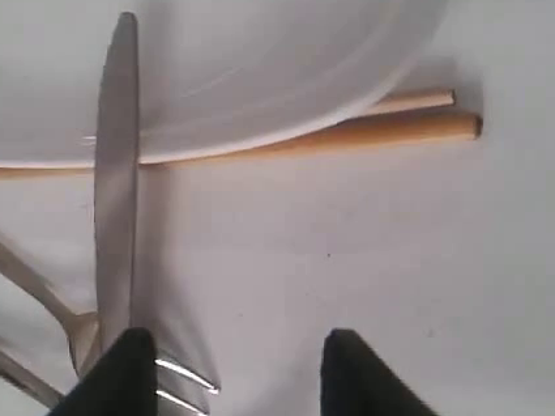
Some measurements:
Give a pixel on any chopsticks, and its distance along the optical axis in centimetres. x=337, y=135, 18.1 cm
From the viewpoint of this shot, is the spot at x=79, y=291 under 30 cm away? yes
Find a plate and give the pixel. x=246, y=25
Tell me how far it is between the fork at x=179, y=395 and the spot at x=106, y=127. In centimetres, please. 8.4 cm
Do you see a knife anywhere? yes
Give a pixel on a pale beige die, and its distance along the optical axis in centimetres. not found
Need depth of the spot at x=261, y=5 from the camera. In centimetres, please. 19.4 cm
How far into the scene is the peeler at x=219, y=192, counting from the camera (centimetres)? peeler not found
